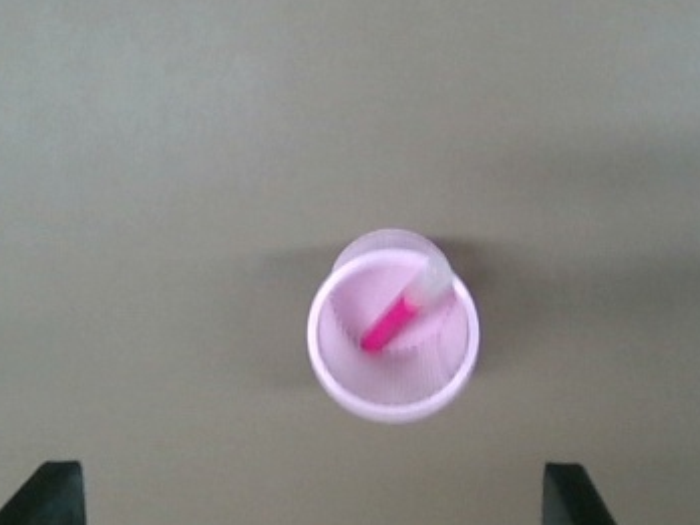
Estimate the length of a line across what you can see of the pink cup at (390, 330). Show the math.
Actual span ≈ 9.5 cm
Edge pixels: (340, 258), (442, 406)
Span in the image = sqrt((442 - 340)^2 + (406 - 258)^2) = 180 px
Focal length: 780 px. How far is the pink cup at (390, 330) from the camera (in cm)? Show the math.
Depth = focal length * actual span / span in the image = 780 * 9.5 / 180 = 41.2 cm
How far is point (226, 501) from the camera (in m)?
0.527
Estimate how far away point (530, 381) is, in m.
0.512
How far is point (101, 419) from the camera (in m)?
0.522
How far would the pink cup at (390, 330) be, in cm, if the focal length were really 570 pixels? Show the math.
Depth = focal length * actual span / span in the image = 570 * 9.5 / 180 = 30.1 cm
